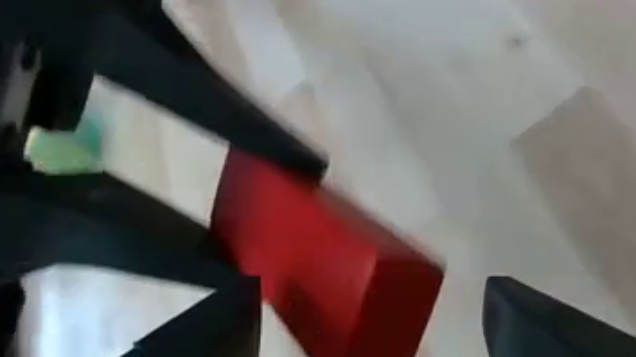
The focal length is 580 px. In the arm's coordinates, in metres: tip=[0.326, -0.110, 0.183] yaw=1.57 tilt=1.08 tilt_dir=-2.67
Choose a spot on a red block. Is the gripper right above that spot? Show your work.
Red block: pixel (351, 286)
Going straight down, the gripper lands at: (377, 303)
Gap right in the picture: about 0.008 m, after correcting for the viewing angle (in raw pixels, the point is left of the landing spot)
Gap up in the picture: about -0.004 m
Picture right, in the arm's axes = (cos(yaw), sin(yaw)) = (cos(1.57), sin(1.57)) = (0.001, 1.000)
Picture up, in the arm's axes = (-sin(yaw), cos(yaw)) = (-1.000, 0.001)
Move = gap right * picture right + gap up * picture up = 0.008 * (0.001, 1.000) + (-0.004) * (-1.000, 0.001) = (0.004, 0.008) m
Target = tip + move = (0.326, -0.110) + (0.004, 0.008) = (0.330, -0.102) m
Distance to move = sqrt(0.004^2 + 0.008^2) = 0.009 m
Lined up (within 0.02 m)? 0.009 < 0.02, so yes
